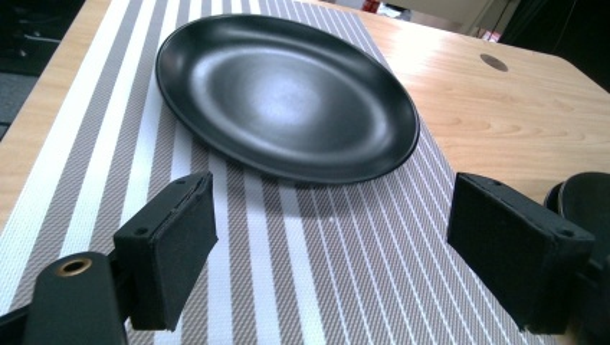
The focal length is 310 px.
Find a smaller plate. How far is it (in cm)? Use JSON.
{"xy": [284, 98], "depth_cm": 27.2}
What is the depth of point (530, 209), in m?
0.07
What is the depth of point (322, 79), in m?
0.30
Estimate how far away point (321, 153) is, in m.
0.24
